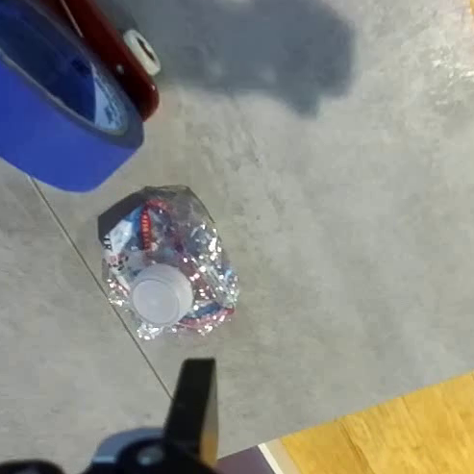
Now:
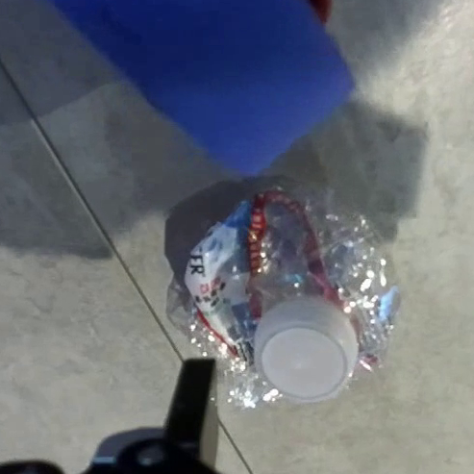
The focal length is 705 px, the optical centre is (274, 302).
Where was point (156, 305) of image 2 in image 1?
[95, 271]
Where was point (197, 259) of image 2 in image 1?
[107, 240]
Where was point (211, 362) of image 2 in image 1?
on the gripper
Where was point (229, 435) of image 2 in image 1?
[151, 364]
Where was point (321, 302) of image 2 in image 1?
[172, 267]
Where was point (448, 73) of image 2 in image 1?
[267, 128]
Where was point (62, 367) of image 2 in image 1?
[38, 310]
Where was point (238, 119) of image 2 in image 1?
[57, 166]
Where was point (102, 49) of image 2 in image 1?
out of view
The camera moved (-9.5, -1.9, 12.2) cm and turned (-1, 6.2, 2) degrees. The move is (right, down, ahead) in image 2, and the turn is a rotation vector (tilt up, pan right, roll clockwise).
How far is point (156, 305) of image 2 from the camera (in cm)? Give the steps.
In image 1: (95, 271)
Lens distortion: small
With the camera's turn undone = (95, 271) rotated by (1, -6.2, -2) degrees = (10, 265)
Shift in x = 10 − 156 = -146 px
Pixels from centre = 10 − 274 = -264 px
Depth = (focal length × move right − pixels from centre × move ahead) / shift = (705 × (-9.5) − (-264) × 12.2) / (-146) = (-6697.5 − (-3220.8)) / (-146) = -3476.7 / (-146) = 23.8 cm
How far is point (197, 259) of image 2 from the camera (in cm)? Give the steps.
In image 1: (107, 240)
Lens distortion: small
With the camera's turn undone = (107, 240) rotated by (1, -6.2, -2) degrees = (21, 233)
Shift in x = 21 − 197 = -176 px
Pixels from centre = 21 − 274 = -253 px
Depth = (focal length × move right − pixels from centre × move ahead) / shift = (705 × (-9.5) − (-253) × 12.2) / (-176) = (-6697.5 − (-3086.6)) / (-176) = -3610.9 / (-176) = 20.5 cm
